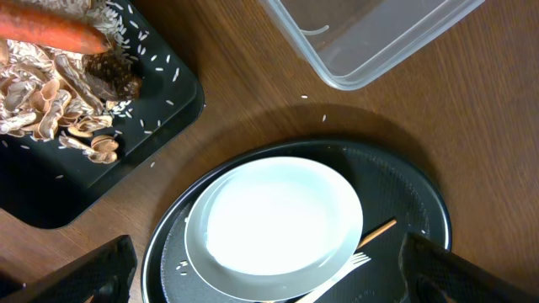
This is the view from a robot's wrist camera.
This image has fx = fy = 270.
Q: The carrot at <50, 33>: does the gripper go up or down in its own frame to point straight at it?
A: In the gripper frame, the vertical direction toward the carrot at <50, 33> is up.
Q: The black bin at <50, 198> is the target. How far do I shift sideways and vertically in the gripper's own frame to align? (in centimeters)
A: The gripper should go 20.3 centimeters to the left and 7.6 centimeters down.
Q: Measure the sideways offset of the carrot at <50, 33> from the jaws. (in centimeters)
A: 14.6 centimeters to the left or so.
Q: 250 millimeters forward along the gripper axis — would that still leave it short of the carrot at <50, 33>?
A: No.
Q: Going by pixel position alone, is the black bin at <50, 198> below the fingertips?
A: No.
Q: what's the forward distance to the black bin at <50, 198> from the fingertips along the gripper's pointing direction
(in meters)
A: I'd say 0.135 meters.
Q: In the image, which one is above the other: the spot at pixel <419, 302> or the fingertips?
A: The fingertips appear above the spot at pixel <419, 302> in the image.
